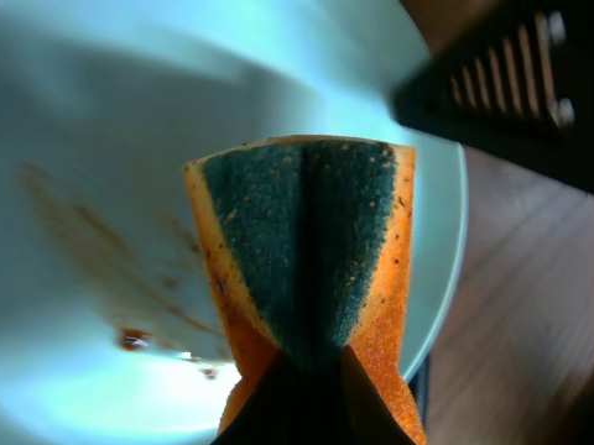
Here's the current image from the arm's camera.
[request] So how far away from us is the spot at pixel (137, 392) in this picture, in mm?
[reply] Roughly 137 millimeters
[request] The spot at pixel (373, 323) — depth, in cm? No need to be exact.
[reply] Roughly 8 centimeters
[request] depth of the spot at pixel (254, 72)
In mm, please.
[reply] Roughly 149 millimeters
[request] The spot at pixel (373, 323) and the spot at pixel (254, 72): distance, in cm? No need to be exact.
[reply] Roughly 11 centimeters
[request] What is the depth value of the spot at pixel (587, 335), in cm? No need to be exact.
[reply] Roughly 27 centimeters
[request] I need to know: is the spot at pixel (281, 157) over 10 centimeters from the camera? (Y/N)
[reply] N
